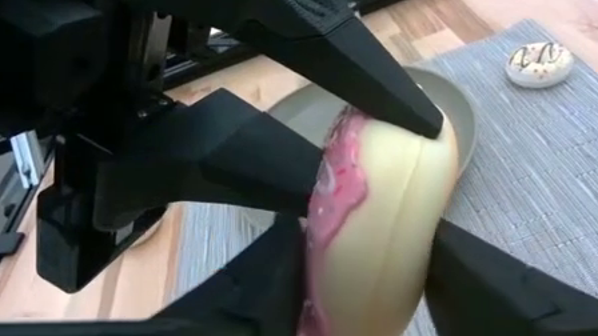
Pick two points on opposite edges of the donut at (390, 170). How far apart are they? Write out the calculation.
True size ≈ 2.8 cm
Edge pixels: (305, 223), (428, 258)
Size in the image = √((428 − 305)² + (258 − 223)²) = 128 px
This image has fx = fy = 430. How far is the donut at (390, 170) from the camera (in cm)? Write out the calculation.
Distance from the camera = focal length × true size ÷ size in the image = 430 × 2.8 ÷ 128 = 9.4 cm
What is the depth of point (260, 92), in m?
0.49
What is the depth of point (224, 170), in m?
0.12
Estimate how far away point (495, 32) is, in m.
0.43
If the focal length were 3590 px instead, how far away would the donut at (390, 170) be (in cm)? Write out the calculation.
Distance from the camera = focal length × true size ÷ size in the image = 3590 × 2.8 ÷ 128 = 78.5 cm
